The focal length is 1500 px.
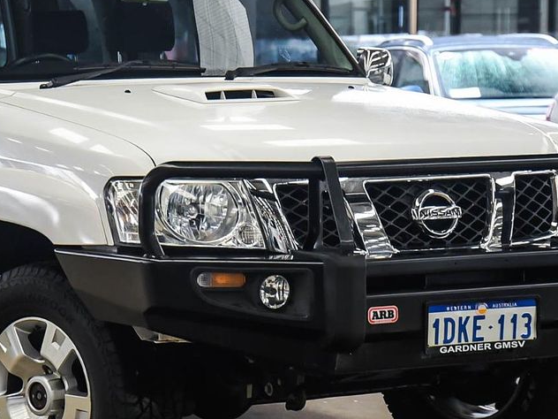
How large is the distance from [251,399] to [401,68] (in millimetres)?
9081

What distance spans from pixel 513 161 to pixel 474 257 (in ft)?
1.14

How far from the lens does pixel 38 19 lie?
5.13 metres

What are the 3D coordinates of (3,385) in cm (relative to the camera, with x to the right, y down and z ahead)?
(-85, 54, 458)

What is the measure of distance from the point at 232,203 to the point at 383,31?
13.8 m

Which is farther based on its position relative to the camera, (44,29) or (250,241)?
(44,29)

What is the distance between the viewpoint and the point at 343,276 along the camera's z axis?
3919 mm

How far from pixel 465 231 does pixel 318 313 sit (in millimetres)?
597

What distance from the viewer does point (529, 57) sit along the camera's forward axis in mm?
13379

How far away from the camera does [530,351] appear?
4303 millimetres

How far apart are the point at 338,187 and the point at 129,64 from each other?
53.2 inches

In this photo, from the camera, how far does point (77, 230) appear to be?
4196mm

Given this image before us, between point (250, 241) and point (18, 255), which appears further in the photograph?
point (18, 255)

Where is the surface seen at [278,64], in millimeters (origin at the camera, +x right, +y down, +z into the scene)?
(-2, -528, 5447)

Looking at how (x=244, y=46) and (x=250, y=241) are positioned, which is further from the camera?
(x=244, y=46)

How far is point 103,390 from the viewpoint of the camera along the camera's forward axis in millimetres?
4197

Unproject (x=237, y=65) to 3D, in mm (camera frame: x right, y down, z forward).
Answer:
(-151, -516, 5379)

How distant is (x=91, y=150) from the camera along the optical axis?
13.8ft

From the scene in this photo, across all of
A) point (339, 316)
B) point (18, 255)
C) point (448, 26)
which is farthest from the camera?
point (448, 26)

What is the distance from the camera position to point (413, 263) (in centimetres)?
407

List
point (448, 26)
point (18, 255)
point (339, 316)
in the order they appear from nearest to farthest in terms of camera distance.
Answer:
point (339, 316), point (18, 255), point (448, 26)

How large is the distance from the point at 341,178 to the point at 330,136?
208 mm

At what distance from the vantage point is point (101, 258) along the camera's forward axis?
4.10 meters
